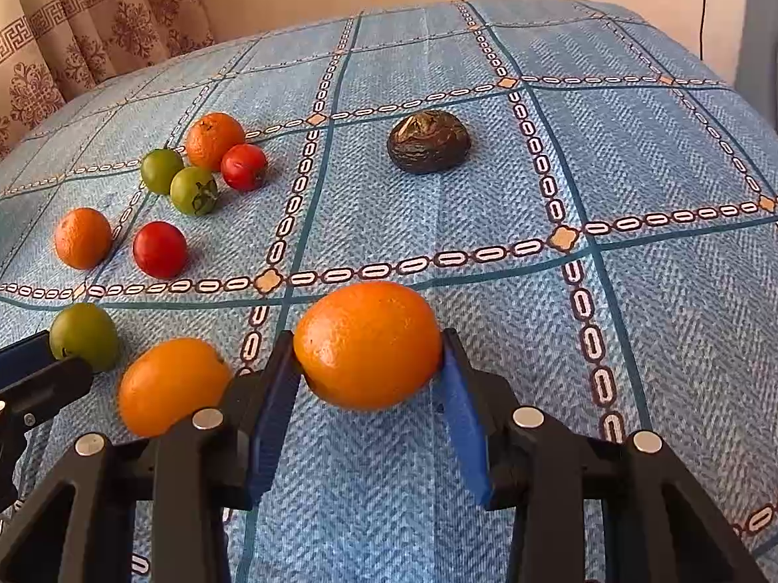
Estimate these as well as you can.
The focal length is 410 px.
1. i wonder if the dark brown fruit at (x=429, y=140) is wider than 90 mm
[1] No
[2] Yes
1
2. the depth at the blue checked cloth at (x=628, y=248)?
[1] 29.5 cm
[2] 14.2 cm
2
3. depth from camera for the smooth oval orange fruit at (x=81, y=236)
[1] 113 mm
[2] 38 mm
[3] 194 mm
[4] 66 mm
3
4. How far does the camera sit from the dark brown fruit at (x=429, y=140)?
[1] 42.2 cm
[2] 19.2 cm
2
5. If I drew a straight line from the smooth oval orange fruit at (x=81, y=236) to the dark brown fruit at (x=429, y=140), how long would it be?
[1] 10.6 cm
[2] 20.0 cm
2
